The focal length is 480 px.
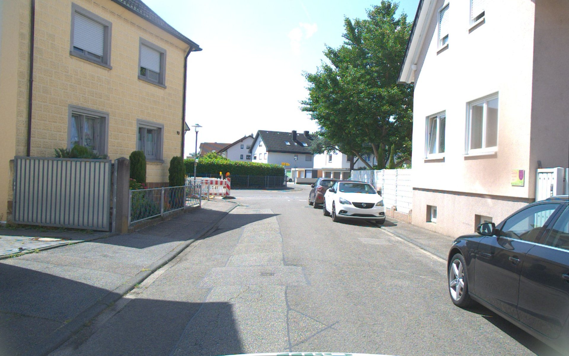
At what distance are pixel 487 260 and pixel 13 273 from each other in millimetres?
6205

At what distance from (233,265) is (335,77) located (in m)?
18.2

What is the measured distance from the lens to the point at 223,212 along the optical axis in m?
19.4

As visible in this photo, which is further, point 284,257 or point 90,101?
point 90,101

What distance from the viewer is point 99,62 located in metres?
15.3

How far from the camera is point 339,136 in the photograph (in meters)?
28.5

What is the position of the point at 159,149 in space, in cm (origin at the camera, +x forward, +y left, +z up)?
(1923, 519, 96)

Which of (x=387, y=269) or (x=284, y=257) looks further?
(x=284, y=257)

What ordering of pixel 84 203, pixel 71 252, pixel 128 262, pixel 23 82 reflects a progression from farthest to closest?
pixel 23 82 → pixel 84 203 → pixel 71 252 → pixel 128 262

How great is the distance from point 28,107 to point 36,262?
663 cm

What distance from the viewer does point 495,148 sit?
36.6ft

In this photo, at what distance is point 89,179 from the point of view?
1140 centimetres

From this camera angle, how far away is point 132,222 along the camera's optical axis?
12811 mm

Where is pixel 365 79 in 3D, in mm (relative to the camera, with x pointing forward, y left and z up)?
(26303, -4194, 5007)

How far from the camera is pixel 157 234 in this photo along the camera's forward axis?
38.1ft

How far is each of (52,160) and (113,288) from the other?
659cm

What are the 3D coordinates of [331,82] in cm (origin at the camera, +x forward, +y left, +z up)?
(2531, -223, 466)

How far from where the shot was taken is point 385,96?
24453 millimetres

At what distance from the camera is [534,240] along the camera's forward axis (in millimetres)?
4562

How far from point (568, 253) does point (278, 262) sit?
517 centimetres

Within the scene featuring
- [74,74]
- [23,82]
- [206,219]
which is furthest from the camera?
[206,219]

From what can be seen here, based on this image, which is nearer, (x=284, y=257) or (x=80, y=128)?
(x=284, y=257)

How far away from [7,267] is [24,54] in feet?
24.8
